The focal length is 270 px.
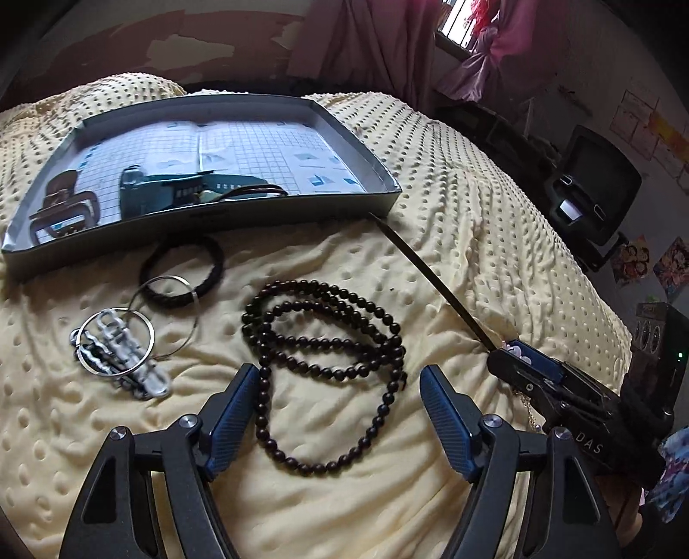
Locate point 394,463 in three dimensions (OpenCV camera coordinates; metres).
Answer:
(0.023, 0.070, 0.097)

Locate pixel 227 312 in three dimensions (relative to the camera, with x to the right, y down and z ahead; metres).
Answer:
(-0.059, 0.006, 0.130)

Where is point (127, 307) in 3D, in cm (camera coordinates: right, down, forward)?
(-11.5, 0.4, 11.0)

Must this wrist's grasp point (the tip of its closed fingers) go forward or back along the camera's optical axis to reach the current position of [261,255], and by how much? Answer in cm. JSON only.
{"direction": "forward", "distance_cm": 2.9}

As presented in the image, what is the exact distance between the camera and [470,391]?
130 millimetres

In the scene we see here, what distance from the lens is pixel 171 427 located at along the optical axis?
0.063 m

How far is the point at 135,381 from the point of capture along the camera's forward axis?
89mm

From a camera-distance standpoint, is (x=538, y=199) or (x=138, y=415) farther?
(x=538, y=199)

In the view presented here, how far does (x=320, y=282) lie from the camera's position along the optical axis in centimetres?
16.0

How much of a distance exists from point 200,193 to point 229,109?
214mm

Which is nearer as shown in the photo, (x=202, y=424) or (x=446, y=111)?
(x=202, y=424)

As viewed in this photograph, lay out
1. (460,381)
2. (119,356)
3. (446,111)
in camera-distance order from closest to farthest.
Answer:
1. (119,356)
2. (460,381)
3. (446,111)

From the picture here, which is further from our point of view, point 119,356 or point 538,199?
point 538,199

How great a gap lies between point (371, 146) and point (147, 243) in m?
0.315

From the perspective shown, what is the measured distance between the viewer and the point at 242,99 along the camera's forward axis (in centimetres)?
26.6

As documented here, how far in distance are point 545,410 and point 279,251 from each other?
0.632 feet

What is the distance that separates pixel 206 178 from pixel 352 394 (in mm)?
176

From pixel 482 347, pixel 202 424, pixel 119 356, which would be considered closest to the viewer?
pixel 202 424

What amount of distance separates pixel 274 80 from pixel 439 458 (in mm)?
1179

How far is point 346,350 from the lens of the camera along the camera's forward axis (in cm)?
13.5

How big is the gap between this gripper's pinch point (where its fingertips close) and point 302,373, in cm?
2.0

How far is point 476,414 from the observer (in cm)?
7.4

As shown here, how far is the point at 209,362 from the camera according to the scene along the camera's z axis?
0.362 ft

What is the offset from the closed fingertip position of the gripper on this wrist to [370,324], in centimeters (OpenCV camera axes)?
(1.6, -2.2, 1.1)

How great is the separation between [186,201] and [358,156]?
192 millimetres

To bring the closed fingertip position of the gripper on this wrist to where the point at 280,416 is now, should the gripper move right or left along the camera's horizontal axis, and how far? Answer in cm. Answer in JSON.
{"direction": "left", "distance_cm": 2.5}

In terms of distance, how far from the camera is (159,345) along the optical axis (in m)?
0.106
